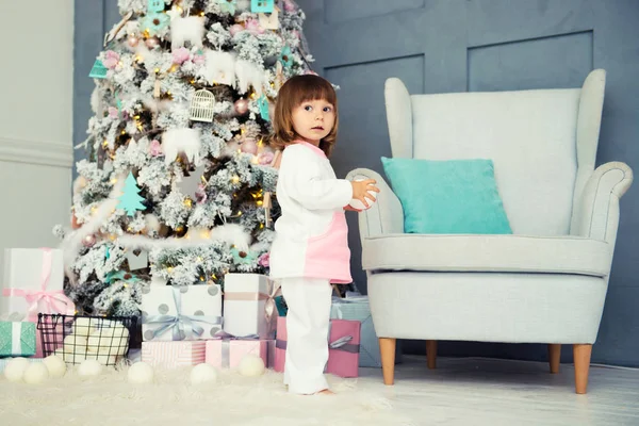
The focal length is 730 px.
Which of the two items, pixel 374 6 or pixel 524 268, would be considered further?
pixel 374 6

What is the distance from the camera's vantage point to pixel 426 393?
6.36 feet

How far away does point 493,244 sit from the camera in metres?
1.98

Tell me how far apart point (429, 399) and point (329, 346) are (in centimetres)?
49

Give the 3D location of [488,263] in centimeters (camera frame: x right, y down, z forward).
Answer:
(46, 14, 198)

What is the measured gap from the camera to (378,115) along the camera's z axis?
131 inches

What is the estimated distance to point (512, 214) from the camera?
259 centimetres

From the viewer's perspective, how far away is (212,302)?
238 centimetres

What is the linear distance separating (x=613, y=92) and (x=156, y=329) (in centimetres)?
191

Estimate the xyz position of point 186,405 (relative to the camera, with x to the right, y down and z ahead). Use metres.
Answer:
(-0.29, 0.43, 1.63)

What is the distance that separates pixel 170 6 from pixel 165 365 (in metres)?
1.37

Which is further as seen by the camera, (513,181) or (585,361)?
(513,181)

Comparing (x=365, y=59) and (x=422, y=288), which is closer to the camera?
(x=422, y=288)

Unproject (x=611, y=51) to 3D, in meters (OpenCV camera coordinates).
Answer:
(1.13, -0.62, 2.83)

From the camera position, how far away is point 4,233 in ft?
11.6

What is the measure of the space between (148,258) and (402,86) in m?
1.14

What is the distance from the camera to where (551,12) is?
9.71 ft

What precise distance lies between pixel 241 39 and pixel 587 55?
1.36 m

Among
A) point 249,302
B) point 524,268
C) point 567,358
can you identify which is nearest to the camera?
point 524,268

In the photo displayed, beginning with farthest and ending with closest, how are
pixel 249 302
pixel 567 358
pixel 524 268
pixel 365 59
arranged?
1. pixel 365 59
2. pixel 567 358
3. pixel 249 302
4. pixel 524 268

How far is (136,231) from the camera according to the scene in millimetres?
2717

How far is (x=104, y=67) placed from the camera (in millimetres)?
2885

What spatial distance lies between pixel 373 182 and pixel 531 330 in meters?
0.65
